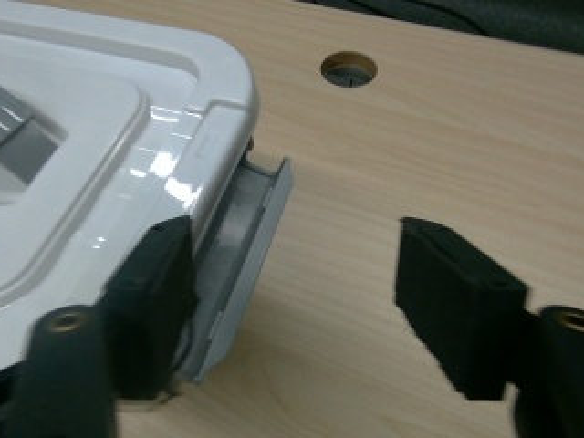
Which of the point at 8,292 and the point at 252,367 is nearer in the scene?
the point at 8,292

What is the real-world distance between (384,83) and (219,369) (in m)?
0.264

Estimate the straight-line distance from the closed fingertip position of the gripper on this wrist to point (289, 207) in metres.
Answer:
0.168

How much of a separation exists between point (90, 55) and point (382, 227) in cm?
20.1

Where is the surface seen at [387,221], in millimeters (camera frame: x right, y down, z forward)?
(64, 2, 273)

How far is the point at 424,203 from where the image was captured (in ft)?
0.919

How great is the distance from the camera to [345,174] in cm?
29.4

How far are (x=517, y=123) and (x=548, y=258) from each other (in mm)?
117

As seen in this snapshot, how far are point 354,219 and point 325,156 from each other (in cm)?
5.9

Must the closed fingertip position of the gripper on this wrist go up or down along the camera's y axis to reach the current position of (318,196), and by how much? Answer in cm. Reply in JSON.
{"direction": "up", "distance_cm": 2.3}

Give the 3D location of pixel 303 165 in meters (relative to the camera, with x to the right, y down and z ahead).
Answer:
(0.008, -0.040, 0.299)

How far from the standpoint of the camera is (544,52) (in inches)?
14.27

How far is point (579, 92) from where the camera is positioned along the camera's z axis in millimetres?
335

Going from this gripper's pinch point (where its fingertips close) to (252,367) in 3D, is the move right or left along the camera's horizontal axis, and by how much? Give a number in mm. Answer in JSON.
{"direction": "left", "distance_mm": 23}

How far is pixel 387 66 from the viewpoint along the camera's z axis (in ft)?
1.167

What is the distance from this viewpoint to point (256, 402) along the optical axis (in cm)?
21.4

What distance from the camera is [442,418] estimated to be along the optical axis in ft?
0.692

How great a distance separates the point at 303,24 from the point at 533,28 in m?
1.371

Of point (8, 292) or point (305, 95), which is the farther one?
point (305, 95)

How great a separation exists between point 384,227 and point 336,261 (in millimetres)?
42

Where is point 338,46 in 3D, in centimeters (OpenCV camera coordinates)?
(4.3, -16.1, 37.2)

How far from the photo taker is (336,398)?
0.707 ft

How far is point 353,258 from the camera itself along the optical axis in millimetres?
259

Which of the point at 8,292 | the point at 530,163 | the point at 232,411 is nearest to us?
the point at 8,292

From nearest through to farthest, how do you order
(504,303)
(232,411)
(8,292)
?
(504,303)
(8,292)
(232,411)

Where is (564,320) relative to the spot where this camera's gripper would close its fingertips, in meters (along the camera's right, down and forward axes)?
(0.044, 0.010, -0.044)
